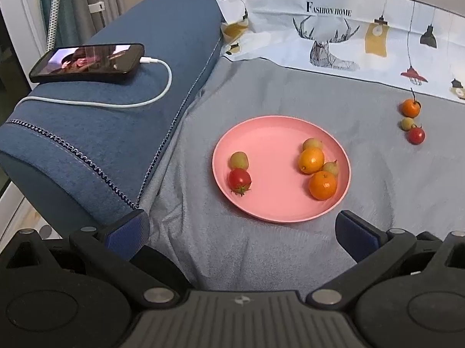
I need the orange at (323, 184) at the blue armrest at (84, 164). Do I move it left or right in the picture?
=> Left
Is the width of the pink plate at (278, 196) over 8.4 cm? (Y/N)
=> Y
Picture-wise, does getting the pink plate at (278, 196) to the phone at (90, 63) require moving it down or up?
=> Up
